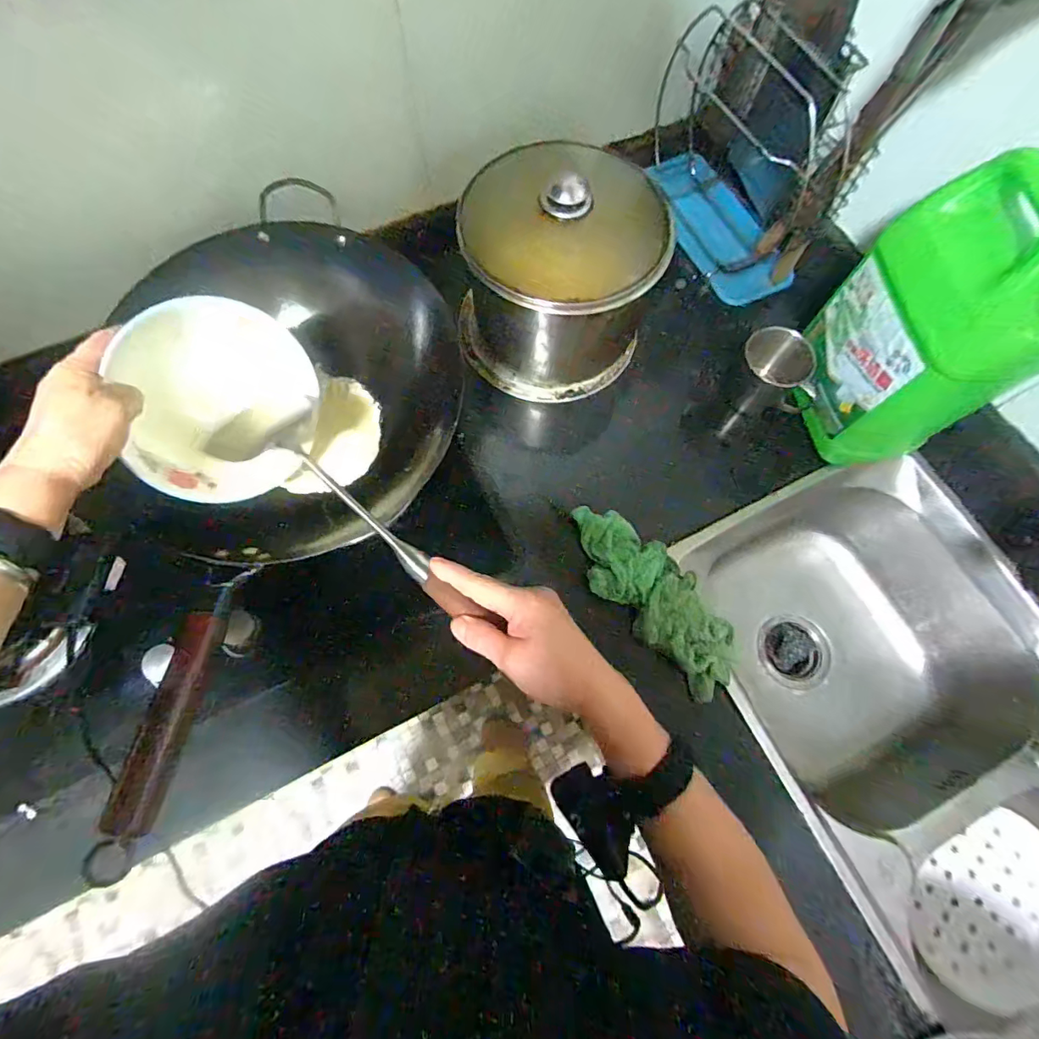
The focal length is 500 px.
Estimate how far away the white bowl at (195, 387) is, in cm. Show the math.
Edges: (100, 375), (317, 375)
True size ≈ 19.4 cm
Apparent size = 317 - 100 = 217 px
Distance = focal length × true size / apparent size = 500 × 19.4 / 217 = 44.7 cm
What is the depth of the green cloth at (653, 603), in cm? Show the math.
Edges: (571, 511), (730, 678)
True size ≈ 26.1 cm
Apparent size = √((730 - 571)² + (678 - 511)²) = 231 px
Distance = focal length × true size / apparent size = 500 × 26.1 / 231 = 56.5 cm
